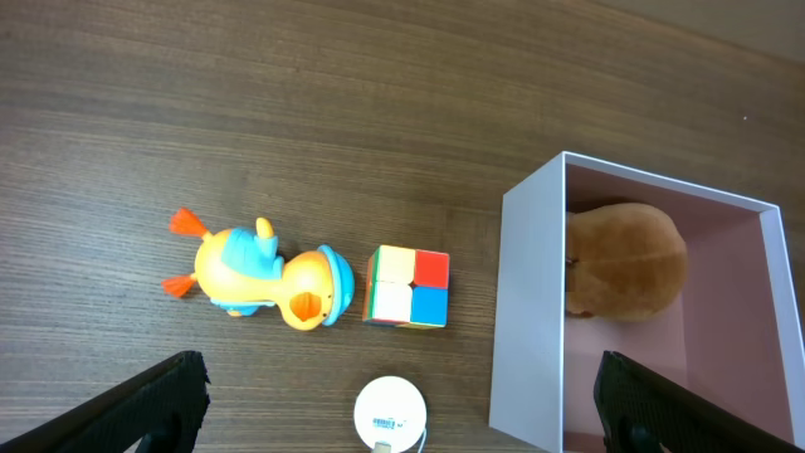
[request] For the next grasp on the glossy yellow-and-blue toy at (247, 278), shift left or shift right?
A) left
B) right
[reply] A) left
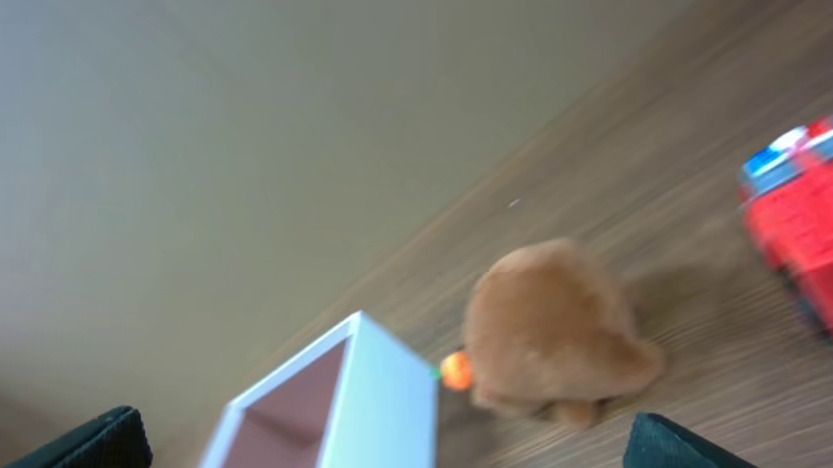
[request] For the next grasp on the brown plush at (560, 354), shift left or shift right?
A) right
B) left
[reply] A) right
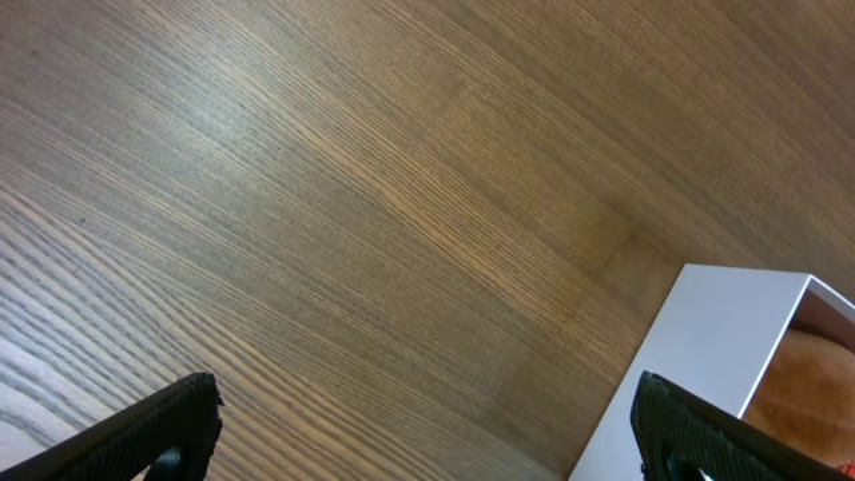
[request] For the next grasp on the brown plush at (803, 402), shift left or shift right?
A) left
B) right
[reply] B) right
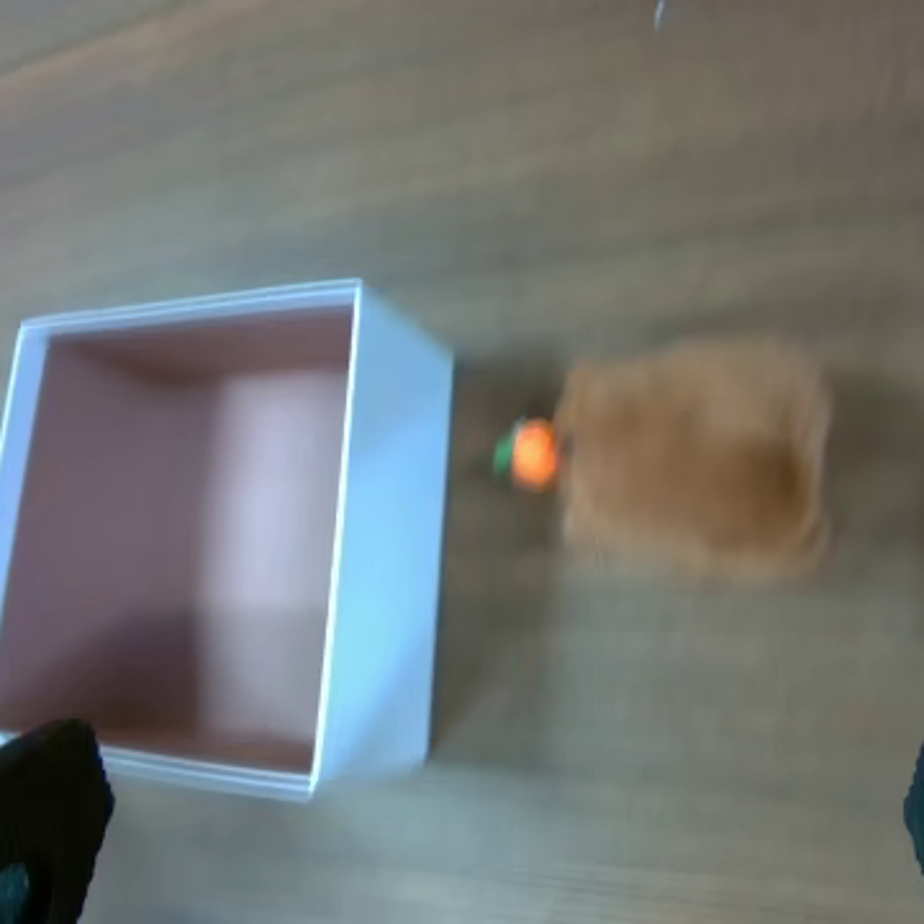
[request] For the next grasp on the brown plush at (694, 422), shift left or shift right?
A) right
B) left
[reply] A) right
